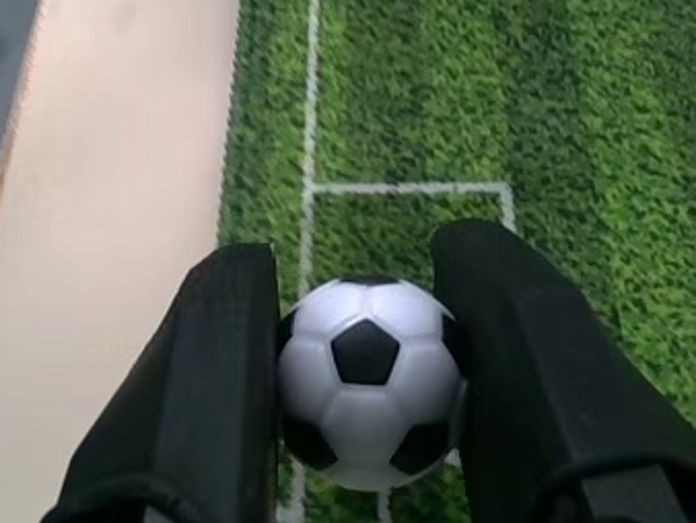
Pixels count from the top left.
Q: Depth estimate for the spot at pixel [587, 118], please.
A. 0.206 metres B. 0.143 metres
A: B
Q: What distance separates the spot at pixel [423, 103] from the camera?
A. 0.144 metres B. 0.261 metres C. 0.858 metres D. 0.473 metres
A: A
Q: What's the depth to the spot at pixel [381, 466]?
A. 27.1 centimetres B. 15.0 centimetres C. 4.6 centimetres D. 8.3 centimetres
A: D
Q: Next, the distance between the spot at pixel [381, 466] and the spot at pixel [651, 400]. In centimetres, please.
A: 2.8 centimetres
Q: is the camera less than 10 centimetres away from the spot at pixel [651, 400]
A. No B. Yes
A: B
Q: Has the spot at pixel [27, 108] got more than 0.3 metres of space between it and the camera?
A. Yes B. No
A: B
